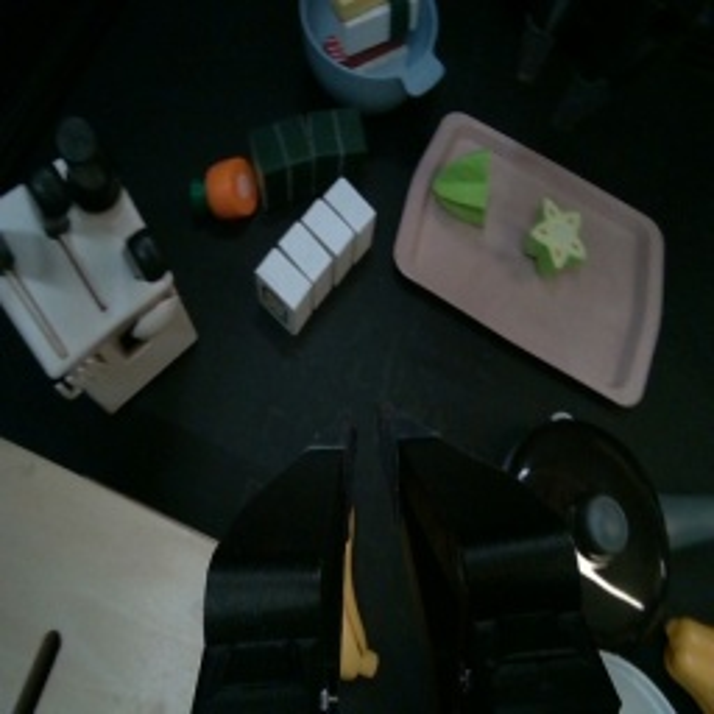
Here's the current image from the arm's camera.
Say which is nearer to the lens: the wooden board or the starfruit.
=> The wooden board
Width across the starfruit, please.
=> 40 mm
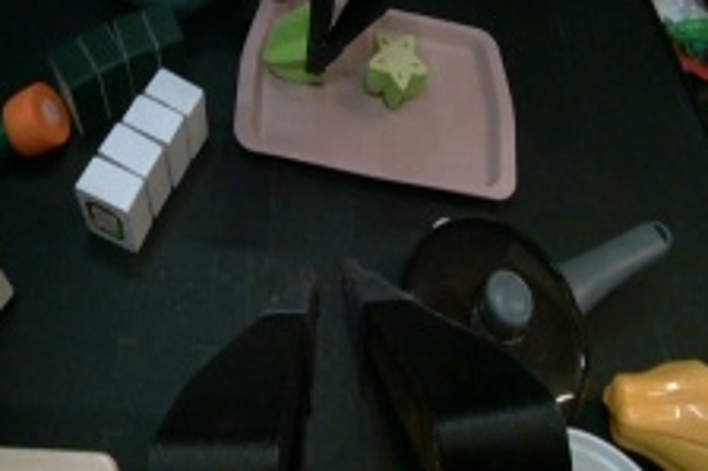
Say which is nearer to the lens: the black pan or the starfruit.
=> The black pan
